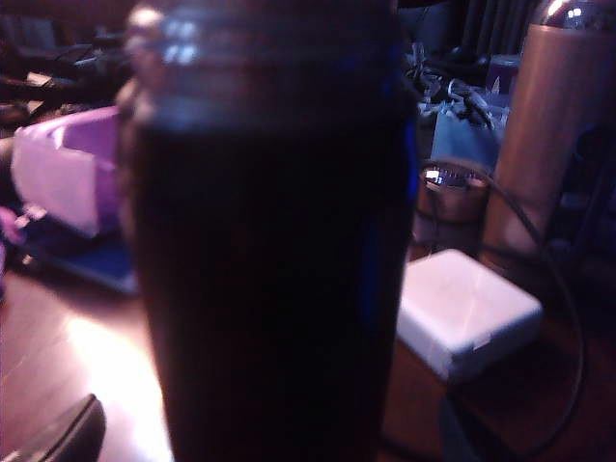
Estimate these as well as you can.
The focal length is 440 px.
Check: the white power adapter at (467, 312) nearer than 39 centimetres to camera? Yes.
Check: the tan bottle at (549, 134) nearer than 13 centimetres to camera? No.
Check: the point at (236, 394) nearer than 20 centimetres to camera? Yes.
Check: the point at (450, 190) nearer than 60 centimetres to camera? Yes.
Check: the point at (15, 439) nearer than 50 centimetres to camera? Yes.
